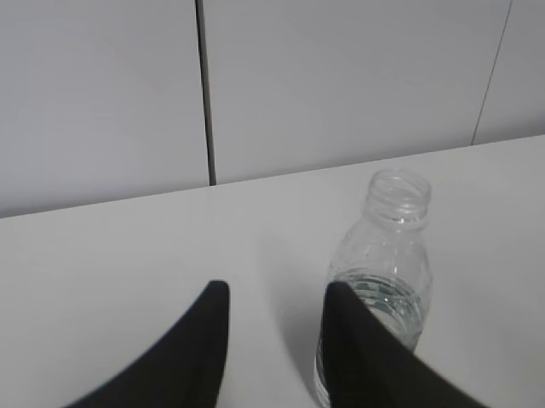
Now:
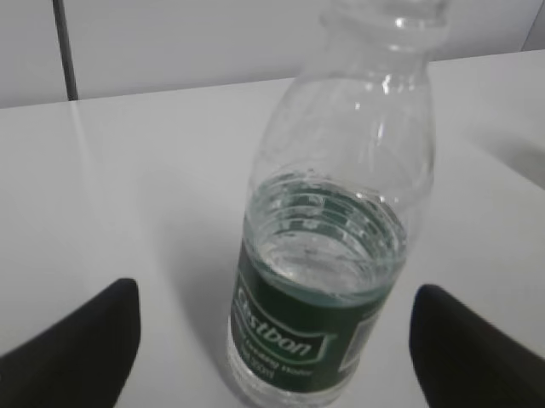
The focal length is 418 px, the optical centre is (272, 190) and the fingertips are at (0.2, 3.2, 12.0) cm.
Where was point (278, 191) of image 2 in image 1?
[347, 279]
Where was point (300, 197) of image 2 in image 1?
[362, 284]
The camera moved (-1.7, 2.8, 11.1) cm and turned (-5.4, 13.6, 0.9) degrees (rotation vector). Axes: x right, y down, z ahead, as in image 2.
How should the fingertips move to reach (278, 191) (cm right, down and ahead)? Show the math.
Match in image 1: (347, 279)
Lens distortion: small
Without the rotation = (347, 279) rotated by (5.4, -13.6, -0.9) degrees = (248, 237)
Shift in y = 237 - 191 = 46 px
Pixels from centre = 237 - 190 = 47 px
Depth = (focal length * move down - pixels from centre * move ahead) / shift = (418 * 2.8 - 47 * 11.1) / 46 = (1170.4 - 521.7) / 46 = 648.7 / 46 = 14.1 cm
Right of the camera = (x - centre x) * depth / focal length = (278 - 272) * 14.1 / 418 = 0.2 cm
Down from the camera = (y - centre y) * depth / focal length = (191 - 190) * 14.1 / 418 = 0.0 cm
Offset = (right, down, depth) - fingertips = (0.2, 0.0, 14.1) - (0.2, 3.2, 12.0) = (0.0, -3.2, 2.1) cm
Between the fingers? no
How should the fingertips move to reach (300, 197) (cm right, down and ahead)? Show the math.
Match in image 1: (362, 284)
Lens distortion: small
Without the rotation = (362, 284) rotated by (5.4, -13.6, -0.9) degrees = (262, 241)
Shift in y = 241 - 197 = 44 px
Pixels from centre = 241 - 190 = 51 px
Depth = (focal length * move down - pixels from centre * move ahead) / shift = (418 * 2.8 - 51 * 11.1) / 44 = (1170.4 - 566.1) / 44 = 604.3 / 44 = 13.7 cm
Right of the camera = (x - centre x) * depth / focal length = (300 - 272) * 13.7 / 418 = 0.9 cm
Down from the camera = (y - centre y) * depth / focal length = (197 - 190) * 13.7 / 418 = 0.2 cm
Offset = (right, down, depth) - fingertips = (0.9, 0.2, 13.7) - (0.2, 3.2, 12.0) = (0.7, -3.0, 1.7) cm
Between the fingers? no
